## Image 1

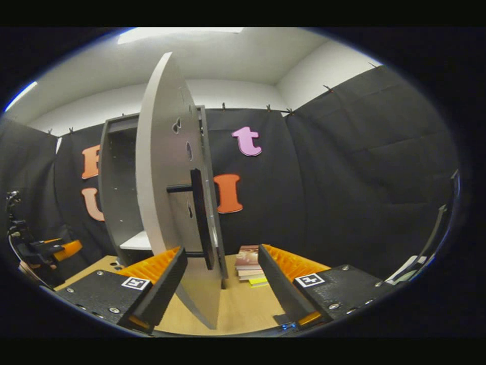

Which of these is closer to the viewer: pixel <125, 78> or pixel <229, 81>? Pixel <125, 78>
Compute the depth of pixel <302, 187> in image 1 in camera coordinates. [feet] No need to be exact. 4 ft
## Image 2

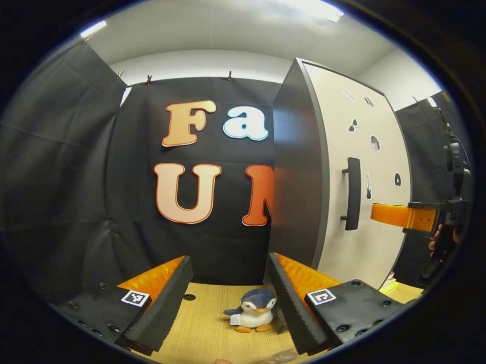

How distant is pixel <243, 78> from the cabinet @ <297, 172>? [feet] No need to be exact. 3 ft
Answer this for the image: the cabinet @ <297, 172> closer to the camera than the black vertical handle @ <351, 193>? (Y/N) N
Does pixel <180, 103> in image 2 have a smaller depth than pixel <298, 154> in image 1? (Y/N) Y
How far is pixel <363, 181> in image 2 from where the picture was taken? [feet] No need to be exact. 1 ft
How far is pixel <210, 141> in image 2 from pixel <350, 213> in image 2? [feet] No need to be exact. 2 ft
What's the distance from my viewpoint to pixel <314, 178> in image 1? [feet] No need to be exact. 4 ft
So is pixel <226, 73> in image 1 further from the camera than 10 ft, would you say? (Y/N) N
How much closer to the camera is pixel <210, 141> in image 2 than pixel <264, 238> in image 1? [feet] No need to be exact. 1 ft
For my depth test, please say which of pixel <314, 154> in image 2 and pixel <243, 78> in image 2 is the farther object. Pixel <243, 78> in image 2
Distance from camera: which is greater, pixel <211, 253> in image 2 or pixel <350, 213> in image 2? Pixel <211, 253> in image 2
